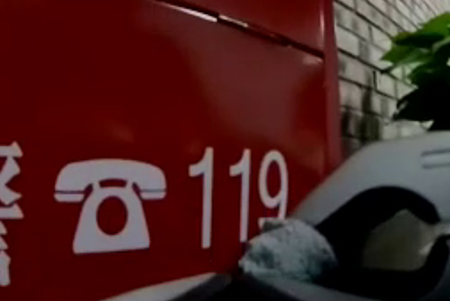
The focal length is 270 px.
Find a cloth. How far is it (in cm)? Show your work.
Location: (285, 253)
Edge pixels: (247, 246), (332, 252)
Span in the image = √((332 - 247)² + (252 - 246)²) = 85 px
Physical span ≈ 3.8 cm
Distance from the camera = focal length × physical span / span in the image = 270 × 3.8 / 85 = 12.1 cm
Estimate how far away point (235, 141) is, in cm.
14.1
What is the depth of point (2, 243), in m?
0.084
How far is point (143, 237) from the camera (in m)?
0.114
